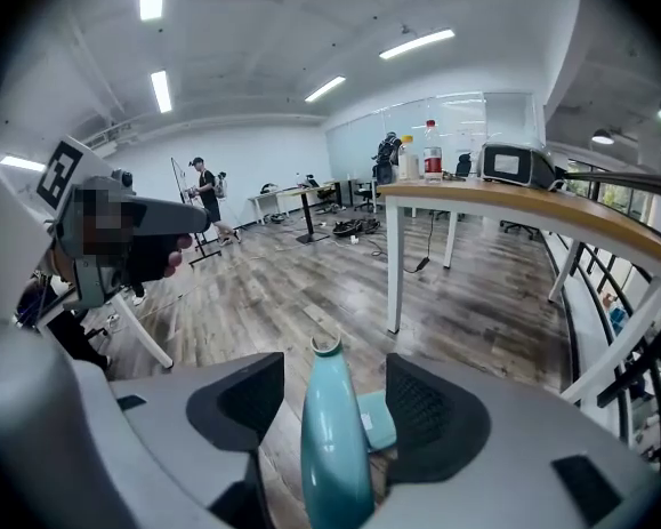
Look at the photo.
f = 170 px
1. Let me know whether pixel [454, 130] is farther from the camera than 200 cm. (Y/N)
Y
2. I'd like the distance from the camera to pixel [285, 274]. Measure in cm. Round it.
Roughly 173 cm from the viewpoint.
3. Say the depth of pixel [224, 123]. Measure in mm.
Looks like 3320 mm.
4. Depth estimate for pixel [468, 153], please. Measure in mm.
I'd say 2228 mm.
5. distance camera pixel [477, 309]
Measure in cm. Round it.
It's roughly 90 cm from the lens.
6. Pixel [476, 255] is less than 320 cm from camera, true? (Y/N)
Y
